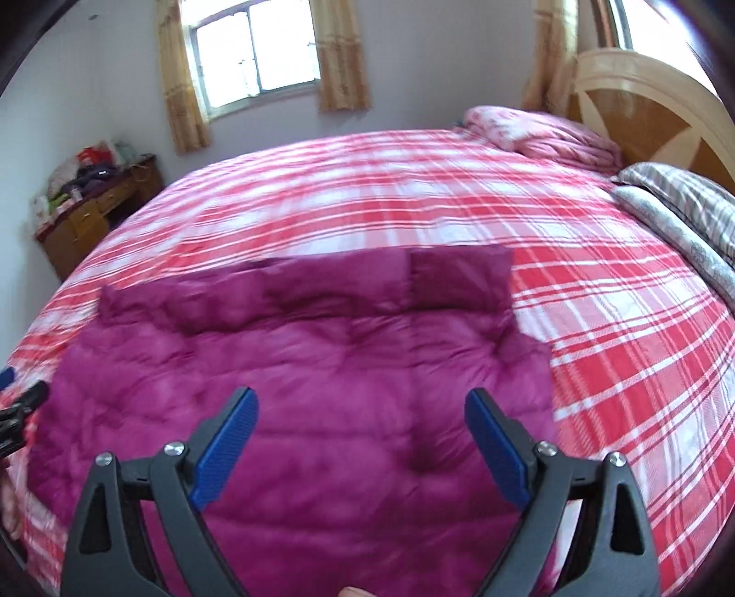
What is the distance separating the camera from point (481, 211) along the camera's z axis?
356mm

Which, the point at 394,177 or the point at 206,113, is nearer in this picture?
the point at 394,177

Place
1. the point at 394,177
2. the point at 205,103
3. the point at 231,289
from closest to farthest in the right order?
the point at 231,289
the point at 394,177
the point at 205,103

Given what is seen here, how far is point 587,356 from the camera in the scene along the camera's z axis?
17.3 cm

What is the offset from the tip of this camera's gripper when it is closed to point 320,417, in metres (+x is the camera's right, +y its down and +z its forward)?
(-0.022, 0.021, 0.019)

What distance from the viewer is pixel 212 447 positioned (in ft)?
0.233

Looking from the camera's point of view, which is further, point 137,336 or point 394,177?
point 394,177

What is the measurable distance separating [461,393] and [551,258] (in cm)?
23.1

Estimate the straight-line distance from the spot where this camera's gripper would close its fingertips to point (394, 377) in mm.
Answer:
39

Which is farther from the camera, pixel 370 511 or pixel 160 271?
pixel 160 271

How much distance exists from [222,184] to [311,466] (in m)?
0.747

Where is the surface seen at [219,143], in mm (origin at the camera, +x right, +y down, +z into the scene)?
(-1106, -1361, 1743)

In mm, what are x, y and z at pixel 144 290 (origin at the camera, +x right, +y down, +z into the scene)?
(-229, -25, 238)

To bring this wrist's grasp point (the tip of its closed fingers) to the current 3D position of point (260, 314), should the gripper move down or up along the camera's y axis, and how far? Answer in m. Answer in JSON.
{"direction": "up", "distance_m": 0.036}

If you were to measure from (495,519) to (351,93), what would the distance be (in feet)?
7.083

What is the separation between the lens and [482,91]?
1398mm

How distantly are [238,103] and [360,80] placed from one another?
36.06 inches

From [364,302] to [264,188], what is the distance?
18.36 inches

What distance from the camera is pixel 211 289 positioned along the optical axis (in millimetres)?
228

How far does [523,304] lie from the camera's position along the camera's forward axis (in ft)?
0.731

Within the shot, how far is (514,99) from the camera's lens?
136.9 centimetres

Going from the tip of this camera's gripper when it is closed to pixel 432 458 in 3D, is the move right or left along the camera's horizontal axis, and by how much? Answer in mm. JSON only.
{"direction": "right", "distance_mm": 37}

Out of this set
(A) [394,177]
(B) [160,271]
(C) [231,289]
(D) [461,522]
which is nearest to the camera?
(D) [461,522]

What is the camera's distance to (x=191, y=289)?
0.760 feet

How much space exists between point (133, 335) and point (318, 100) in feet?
6.769

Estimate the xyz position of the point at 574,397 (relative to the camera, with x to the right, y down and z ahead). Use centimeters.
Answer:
(15.6, 6.0, 15.2)

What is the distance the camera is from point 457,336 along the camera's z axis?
184mm
